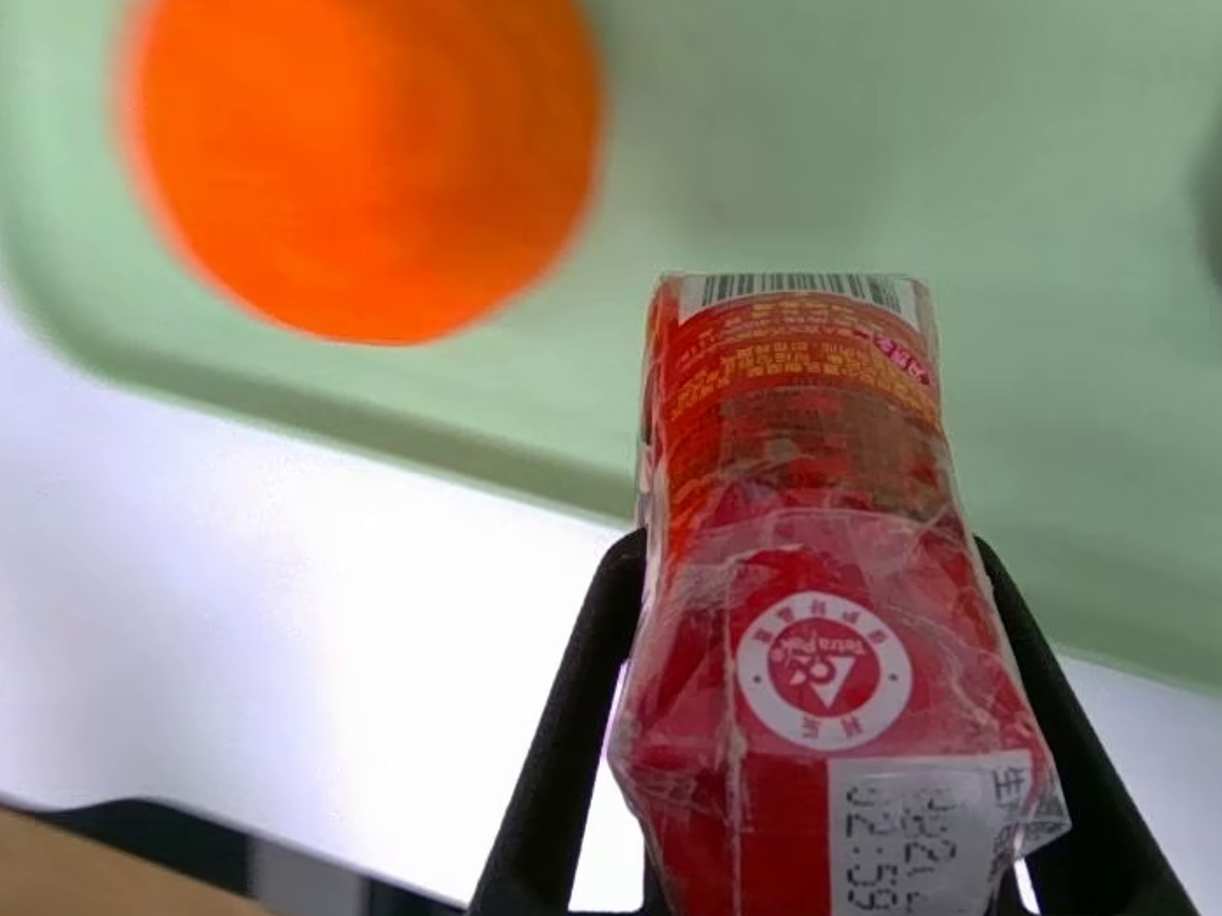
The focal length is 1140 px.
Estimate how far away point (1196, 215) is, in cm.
20.0
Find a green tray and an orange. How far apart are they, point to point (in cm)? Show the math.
Green tray: at (993, 130), depth: about 20.3 cm
Orange: at (355, 104), depth: about 16.4 cm
Offset across the image: about 10.4 cm
Depth offset = 20.3 - 16.4 = 3.9 cm
Straight-line distance = sqrt(offset across the image^2 + depth offset^2) = sqrt(10.4^2 + 3.9^2) = 11.1 cm
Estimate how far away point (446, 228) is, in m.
0.175
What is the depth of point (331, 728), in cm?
31.7
